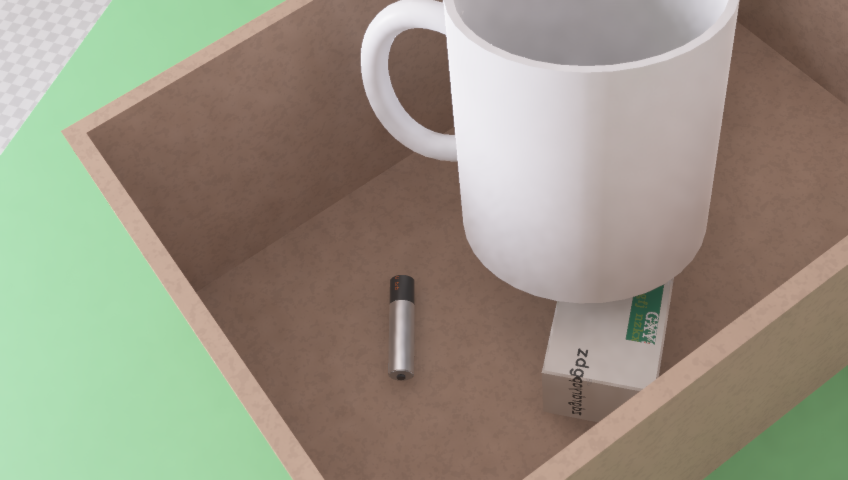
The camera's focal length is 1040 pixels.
How far apart, point to point, are the spot at pixel [736, 145] and the mug at [571, 136]?
(a) 0.179 metres
(b) 0.093 metres
(a)
Depth to the mug at [571, 136], please.
(a) 1.190 metres
(b) 0.611 metres
(c) 2.319 metres
(d) 0.313 metres
(d)
Which of these is closer to the viewer: the battery at [401, 328] or the spot at pixel [667, 471]?
(a) the spot at pixel [667, 471]
(b) the battery at [401, 328]
(a)
What's the depth to the spot at pixel [821, 27]?
(a) 0.454 metres
(b) 0.262 metres
(a)
distance from camera to the spot at pixel [736, 145]?
(a) 0.719 metres
(b) 1.115 metres
(c) 0.300 metres
(d) 0.464 metres
(d)
Range to the spot at pixel [470, 341]?
(a) 0.915 metres
(b) 1.954 metres
(c) 0.200 metres
(d) 0.428 metres
(d)
I'd like to know which is nearer the camera: the spot at pixel [602, 104] or the spot at pixel [457, 184].
(a) the spot at pixel [602, 104]
(b) the spot at pixel [457, 184]
(a)
